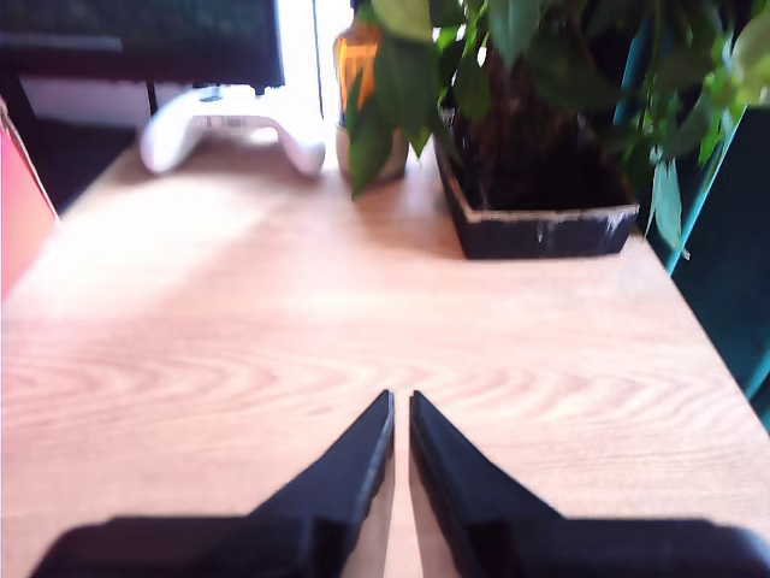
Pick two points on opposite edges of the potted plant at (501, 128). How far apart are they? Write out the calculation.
True span ≈ 26.0 cm
Edges: (348, 128), (733, 128)
Span in the image = 733 - 348 = 385 px
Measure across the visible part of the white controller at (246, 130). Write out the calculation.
True span ≈ 15.3 cm
Edges: (145, 129), (321, 131)
Span in the image = √((321 - 145)² + (131 - 129)²) = 176 px
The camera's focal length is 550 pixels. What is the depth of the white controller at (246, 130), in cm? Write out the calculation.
Distance = focal length · true span / span in the image = 550 · 15.3 / 176 = 47.8 cm
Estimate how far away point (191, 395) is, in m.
0.30
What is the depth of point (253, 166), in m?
0.50
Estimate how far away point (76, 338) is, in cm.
33.4
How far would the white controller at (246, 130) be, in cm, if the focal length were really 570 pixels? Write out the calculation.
Distance = focal length · true span / span in the image = 570 · 15.3 / 176 = 49.6 cm
